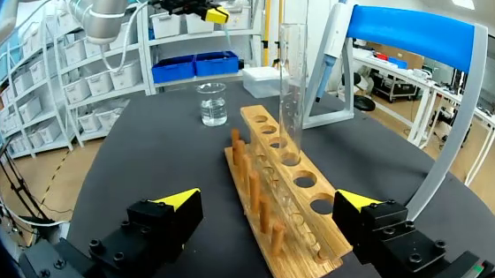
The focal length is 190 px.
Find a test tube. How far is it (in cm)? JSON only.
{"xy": [293, 33], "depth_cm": 11.4}
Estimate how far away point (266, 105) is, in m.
0.508
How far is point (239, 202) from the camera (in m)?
0.232
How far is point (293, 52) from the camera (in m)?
0.121
